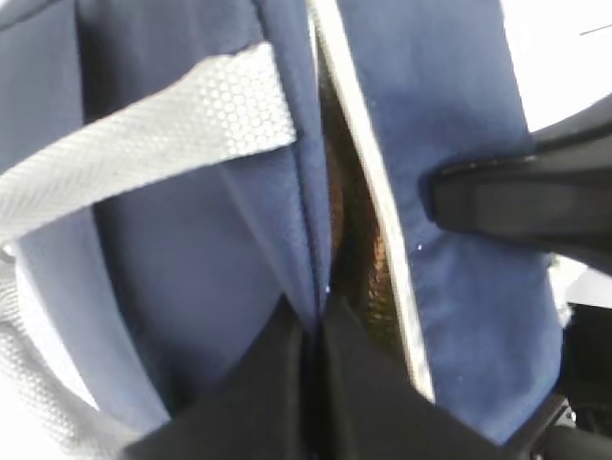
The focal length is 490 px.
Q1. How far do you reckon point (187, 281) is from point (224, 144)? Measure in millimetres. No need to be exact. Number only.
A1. 49

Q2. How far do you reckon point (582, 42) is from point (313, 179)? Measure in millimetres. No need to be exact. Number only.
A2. 659

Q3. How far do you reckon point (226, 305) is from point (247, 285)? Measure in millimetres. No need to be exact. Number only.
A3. 10

